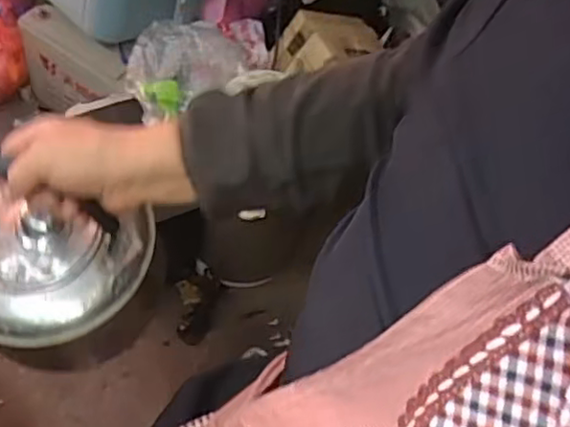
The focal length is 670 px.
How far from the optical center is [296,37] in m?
1.367

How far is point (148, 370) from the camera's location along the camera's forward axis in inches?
46.05

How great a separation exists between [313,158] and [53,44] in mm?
1015

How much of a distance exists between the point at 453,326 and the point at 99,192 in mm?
385

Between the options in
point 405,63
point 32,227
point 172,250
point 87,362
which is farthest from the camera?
point 172,250

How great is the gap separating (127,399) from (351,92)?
82.2cm

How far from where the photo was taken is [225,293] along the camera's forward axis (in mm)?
1303

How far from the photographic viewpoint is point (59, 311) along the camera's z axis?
0.635 m

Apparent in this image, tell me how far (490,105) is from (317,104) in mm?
239

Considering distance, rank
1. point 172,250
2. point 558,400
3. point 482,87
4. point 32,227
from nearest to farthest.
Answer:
point 558,400 → point 482,87 → point 32,227 → point 172,250

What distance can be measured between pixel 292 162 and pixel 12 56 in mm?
1106

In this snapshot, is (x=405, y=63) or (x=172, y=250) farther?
(x=172, y=250)

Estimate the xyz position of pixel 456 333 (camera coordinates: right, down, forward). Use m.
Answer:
(0.051, 0.037, 0.214)

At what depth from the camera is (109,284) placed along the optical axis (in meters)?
0.646

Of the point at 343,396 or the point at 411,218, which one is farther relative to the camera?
the point at 411,218

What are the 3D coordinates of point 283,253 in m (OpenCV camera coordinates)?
(-0.007, 0.079, 1.324)

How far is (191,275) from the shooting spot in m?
1.277

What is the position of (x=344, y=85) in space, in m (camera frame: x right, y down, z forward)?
(0.040, -0.090, 0.501)

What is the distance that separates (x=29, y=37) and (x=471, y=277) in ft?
4.495

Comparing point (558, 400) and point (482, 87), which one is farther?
point (482, 87)

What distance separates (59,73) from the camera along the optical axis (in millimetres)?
1377

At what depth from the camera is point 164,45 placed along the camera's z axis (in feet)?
3.960

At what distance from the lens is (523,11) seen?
0.272 metres
